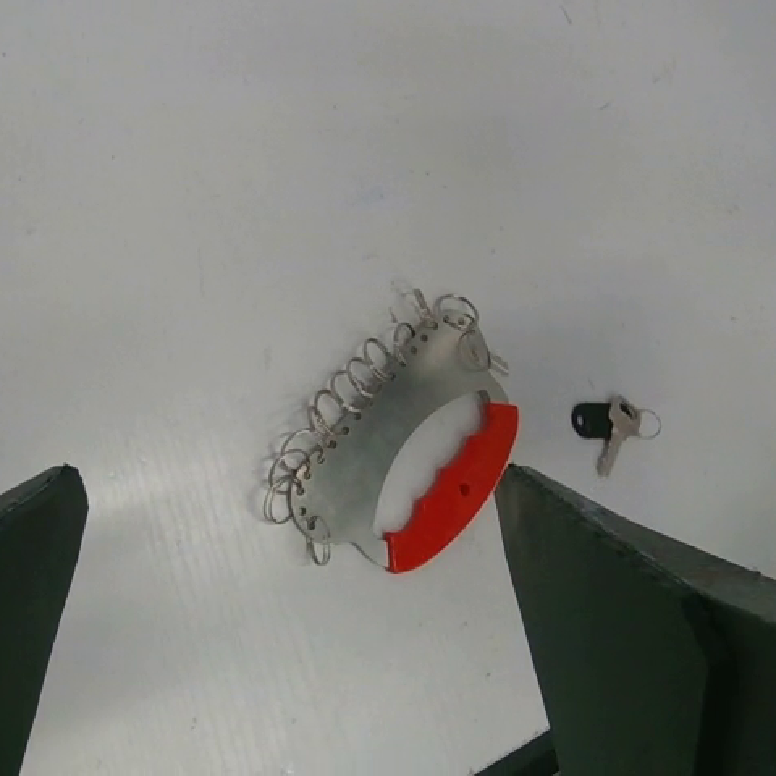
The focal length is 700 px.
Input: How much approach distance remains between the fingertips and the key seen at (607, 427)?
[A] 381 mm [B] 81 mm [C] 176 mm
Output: C
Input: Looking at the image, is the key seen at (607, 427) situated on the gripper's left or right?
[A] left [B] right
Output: B
